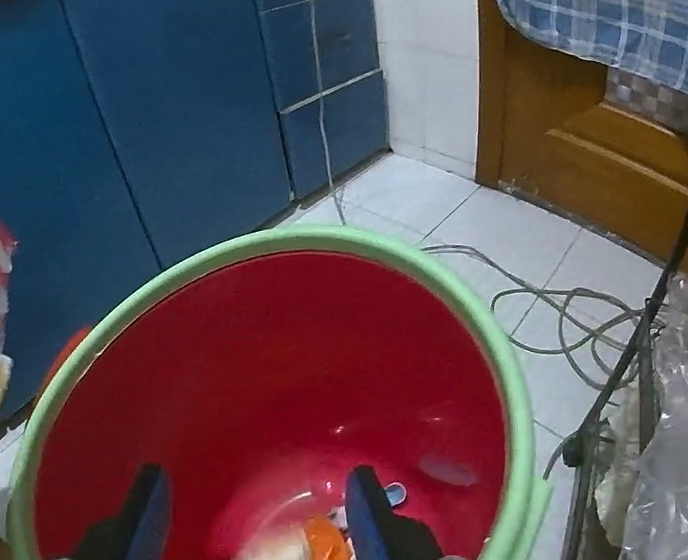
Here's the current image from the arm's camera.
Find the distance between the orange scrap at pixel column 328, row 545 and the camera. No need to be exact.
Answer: Approx. 0.33 m.
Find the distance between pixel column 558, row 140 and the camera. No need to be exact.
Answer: Approx. 1.05 m.
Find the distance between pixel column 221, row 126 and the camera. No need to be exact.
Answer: Approx. 0.93 m.
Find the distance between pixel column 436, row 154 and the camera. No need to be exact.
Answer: Approx. 1.33 m.
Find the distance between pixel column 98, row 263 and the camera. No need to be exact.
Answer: Approx. 0.82 m.
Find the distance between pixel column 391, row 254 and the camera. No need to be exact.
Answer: Approx. 0.25 m.
